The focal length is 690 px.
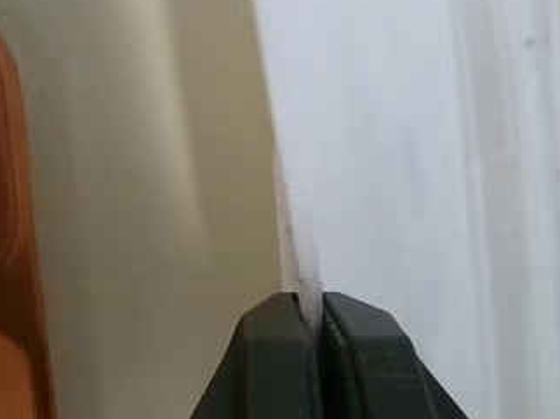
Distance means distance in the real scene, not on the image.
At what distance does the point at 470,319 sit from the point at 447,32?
0.211 feet

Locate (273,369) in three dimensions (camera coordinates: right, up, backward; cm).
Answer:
(-0.1, -1.7, -7.1)

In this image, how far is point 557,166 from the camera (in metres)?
0.18

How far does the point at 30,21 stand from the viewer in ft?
0.42

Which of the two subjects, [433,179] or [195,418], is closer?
[195,418]

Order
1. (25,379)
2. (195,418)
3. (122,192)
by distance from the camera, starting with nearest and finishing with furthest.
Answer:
(195,418) → (25,379) → (122,192)

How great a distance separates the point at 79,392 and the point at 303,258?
0.163 ft

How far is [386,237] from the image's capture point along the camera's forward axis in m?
0.14

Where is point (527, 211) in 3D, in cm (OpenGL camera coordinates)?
(5.9, -0.1, -16.6)

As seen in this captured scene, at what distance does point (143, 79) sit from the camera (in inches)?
5.50

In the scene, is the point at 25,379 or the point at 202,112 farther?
the point at 202,112

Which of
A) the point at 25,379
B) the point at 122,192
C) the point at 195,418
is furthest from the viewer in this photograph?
the point at 122,192

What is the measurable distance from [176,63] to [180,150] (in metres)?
0.02

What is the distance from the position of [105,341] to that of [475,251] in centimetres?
8.4

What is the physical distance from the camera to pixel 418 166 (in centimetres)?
14.8

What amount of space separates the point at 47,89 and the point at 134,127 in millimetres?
18

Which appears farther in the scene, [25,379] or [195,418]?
[25,379]

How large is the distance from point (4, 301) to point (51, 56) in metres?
0.05

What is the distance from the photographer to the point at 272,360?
2.88 inches

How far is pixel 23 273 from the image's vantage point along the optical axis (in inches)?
4.15

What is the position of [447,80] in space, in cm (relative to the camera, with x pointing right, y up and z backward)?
(3.7, 2.8, -15.6)

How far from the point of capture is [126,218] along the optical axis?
0.13 metres

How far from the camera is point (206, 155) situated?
144 millimetres
